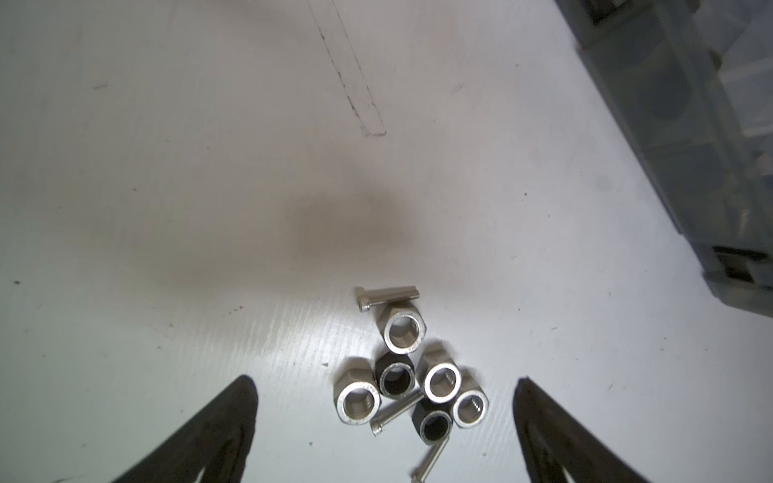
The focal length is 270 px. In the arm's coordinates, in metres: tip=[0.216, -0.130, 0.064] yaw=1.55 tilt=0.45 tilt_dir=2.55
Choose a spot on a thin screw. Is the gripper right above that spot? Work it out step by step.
Thin screw: at (374, 297)
Spot straight below the gripper: (356, 328)
Error right in the picture: about 0.010 m
Error up in the picture: about 0.016 m
Picture right, in the arm's axes = (cos(yaw), sin(yaw)) = (cos(1.55), sin(1.55)) = (0.021, 1.000)
Picture up, in the arm's axes = (-sin(yaw), cos(yaw)) = (-1.000, 0.021)
Move = error right * picture right + error up * picture up = 0.010 * (0.021, 1.000) + 0.016 * (-1.000, 0.021) = (-0.016, 0.010) m
Goal = tip + move = (0.216, -0.130) + (-0.016, 0.010) = (0.200, -0.120) m
Distance to move = sqrt((-0.016)^2 + 0.010^2) = 0.019 m
Lined up (within 0.02 m)? 0.019 < 0.02, so yes
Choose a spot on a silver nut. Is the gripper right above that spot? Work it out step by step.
Silver nut: at (355, 391)
Spot straight below the gripper: (356, 328)
Error right in the picture: about -0.001 m
Error up in the picture: about -0.031 m
Picture right, in the arm's axes = (cos(yaw), sin(yaw)) = (cos(1.55), sin(1.55)) = (0.021, 1.000)
Picture up, in the arm's axes = (-sin(yaw), cos(yaw)) = (-1.000, 0.021)
Move = error right * picture right + error up * picture up = -0.001 * (0.021, 1.000) + (-0.031) * (-1.000, 0.021) = (0.031, -0.002) m
Goal = tip + move = (0.216, -0.130) + (0.031, -0.002) = (0.247, -0.132) m
Distance to move = sqrt(0.031^2 + (-0.002)^2) = 0.031 m
Lined up (within 0.02 m)? 0.031 >= 0.02, so no
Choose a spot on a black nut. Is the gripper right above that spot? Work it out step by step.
Black nut: at (395, 374)
Spot straight below the gripper: (356, 328)
Error right in the picture: about 0.023 m
Error up in the picture: about -0.028 m
Picture right, in the arm's axes = (cos(yaw), sin(yaw)) = (cos(1.55), sin(1.55)) = (0.021, 1.000)
Picture up, in the arm's axes = (-sin(yaw), cos(yaw)) = (-1.000, 0.021)
Move = error right * picture right + error up * picture up = 0.023 * (0.021, 1.000) + (-0.028) * (-1.000, 0.021) = (0.028, 0.022) m
Goal = tip + move = (0.216, -0.130) + (0.028, 0.022) = (0.244, -0.108) m
Distance to move = sqrt(0.028^2 + 0.022^2) = 0.036 m
Lined up (within 0.02 m)? 0.036 >= 0.02, so no
